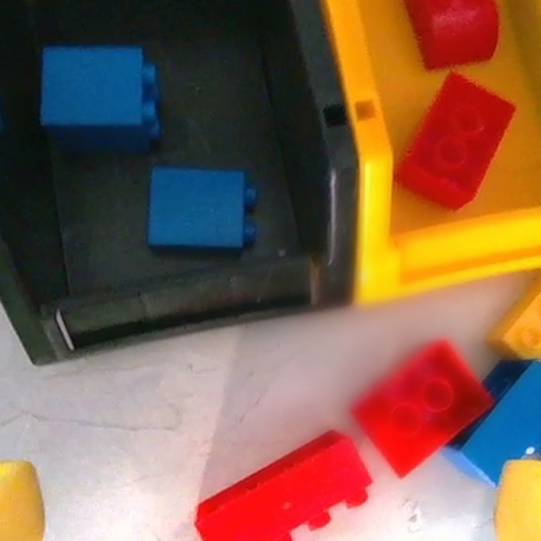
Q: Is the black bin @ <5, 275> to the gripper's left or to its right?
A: left
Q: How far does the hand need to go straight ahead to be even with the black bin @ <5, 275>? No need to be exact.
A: 107 millimeters
